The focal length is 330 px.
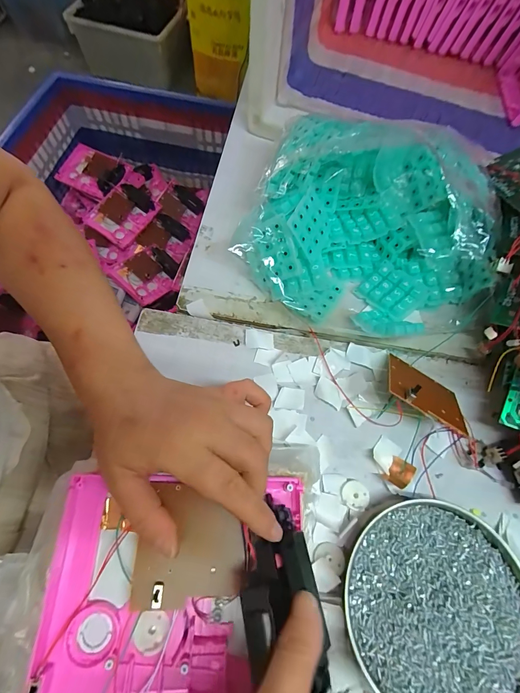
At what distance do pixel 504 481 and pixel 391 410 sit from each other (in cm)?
11.2

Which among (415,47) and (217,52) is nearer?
(415,47)

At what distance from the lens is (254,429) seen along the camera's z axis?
0.221 m

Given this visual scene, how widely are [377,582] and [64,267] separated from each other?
34.5 cm

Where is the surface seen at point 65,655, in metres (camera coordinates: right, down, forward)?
(-0.117, 0.186, 0.197)

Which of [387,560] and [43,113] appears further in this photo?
[43,113]

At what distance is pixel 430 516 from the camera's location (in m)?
0.263

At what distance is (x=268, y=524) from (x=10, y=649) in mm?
178

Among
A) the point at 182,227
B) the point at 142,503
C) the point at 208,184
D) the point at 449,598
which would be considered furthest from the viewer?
the point at 208,184

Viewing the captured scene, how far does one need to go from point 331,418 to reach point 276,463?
7.7cm

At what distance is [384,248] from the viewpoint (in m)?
0.352

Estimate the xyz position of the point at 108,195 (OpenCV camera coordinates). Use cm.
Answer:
(-40.7, -40.6, 87.6)

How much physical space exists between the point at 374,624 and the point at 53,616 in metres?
0.211

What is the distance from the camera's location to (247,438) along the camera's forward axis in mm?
216

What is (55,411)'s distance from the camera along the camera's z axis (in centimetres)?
36.0

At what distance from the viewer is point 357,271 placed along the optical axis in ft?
1.150

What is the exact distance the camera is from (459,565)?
24.9 centimetres

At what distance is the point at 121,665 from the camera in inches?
7.86

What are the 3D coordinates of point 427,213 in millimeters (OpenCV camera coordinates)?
(171, -136, 334)

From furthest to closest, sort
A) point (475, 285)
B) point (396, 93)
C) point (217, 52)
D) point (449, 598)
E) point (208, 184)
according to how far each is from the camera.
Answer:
point (217, 52), point (208, 184), point (396, 93), point (475, 285), point (449, 598)

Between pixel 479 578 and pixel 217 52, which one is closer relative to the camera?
pixel 479 578

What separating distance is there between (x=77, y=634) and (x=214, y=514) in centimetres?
10.6

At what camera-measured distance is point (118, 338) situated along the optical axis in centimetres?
25.5
